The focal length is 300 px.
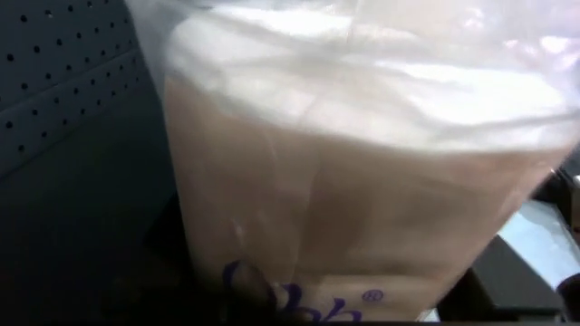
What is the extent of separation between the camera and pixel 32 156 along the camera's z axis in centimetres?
27.1

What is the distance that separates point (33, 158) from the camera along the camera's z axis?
272 mm
